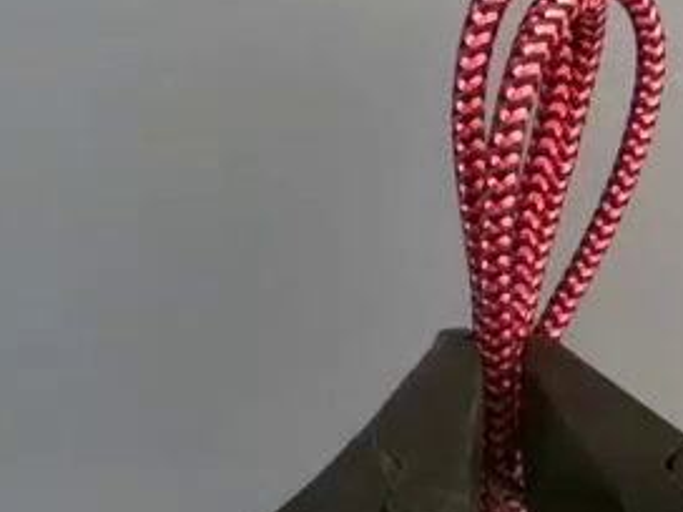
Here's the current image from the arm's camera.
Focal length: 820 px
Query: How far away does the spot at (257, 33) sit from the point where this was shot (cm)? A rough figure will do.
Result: 12 cm
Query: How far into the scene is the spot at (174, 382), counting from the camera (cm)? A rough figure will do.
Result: 14 cm
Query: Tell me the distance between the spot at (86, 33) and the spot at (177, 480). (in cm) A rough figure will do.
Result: 7 cm
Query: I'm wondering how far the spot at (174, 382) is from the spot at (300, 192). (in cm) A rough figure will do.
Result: 4 cm
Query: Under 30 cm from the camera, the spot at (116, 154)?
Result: Yes
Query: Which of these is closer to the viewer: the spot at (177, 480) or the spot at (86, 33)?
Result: The spot at (86, 33)
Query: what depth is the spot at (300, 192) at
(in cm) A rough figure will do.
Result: 13 cm
